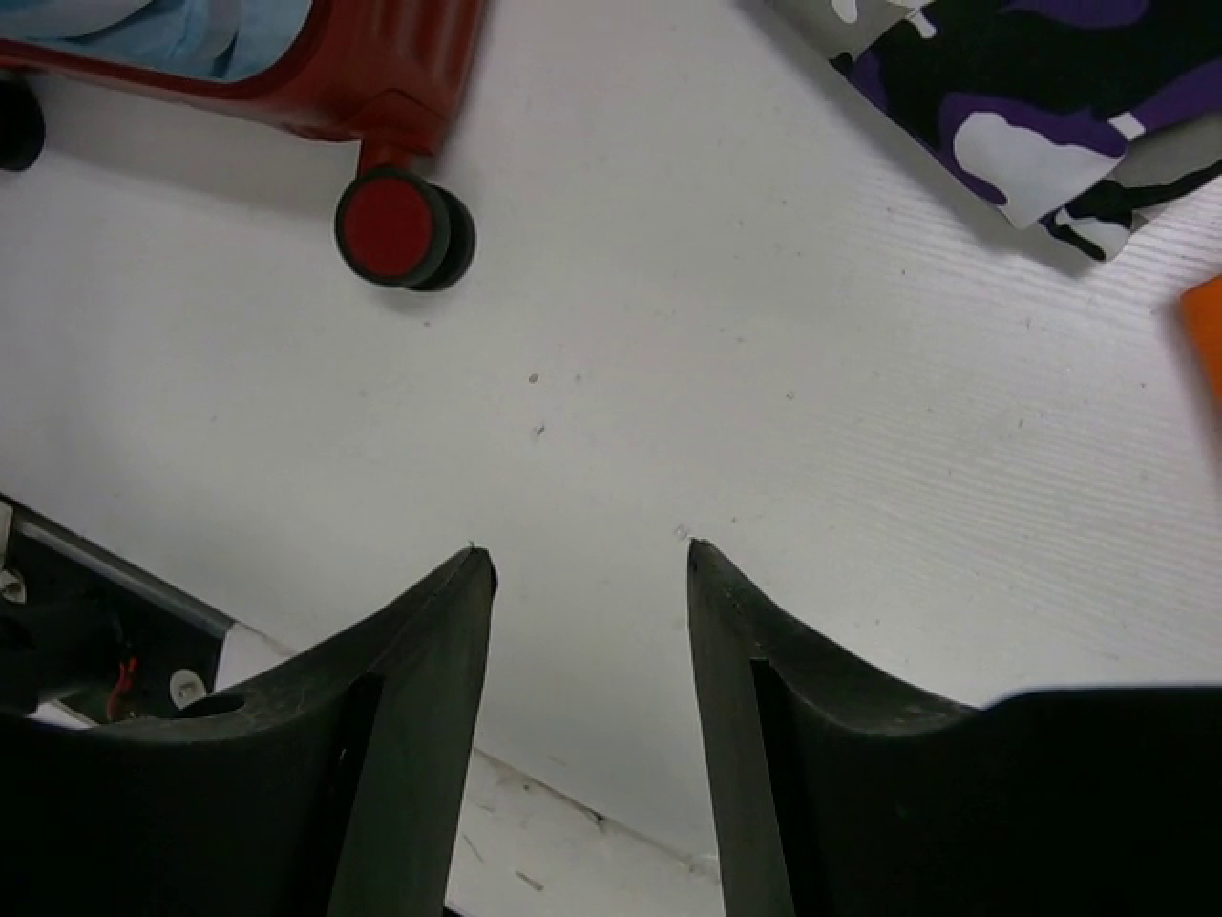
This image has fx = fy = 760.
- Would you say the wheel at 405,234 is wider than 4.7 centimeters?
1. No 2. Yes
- 2
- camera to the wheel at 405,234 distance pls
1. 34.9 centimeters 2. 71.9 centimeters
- 1
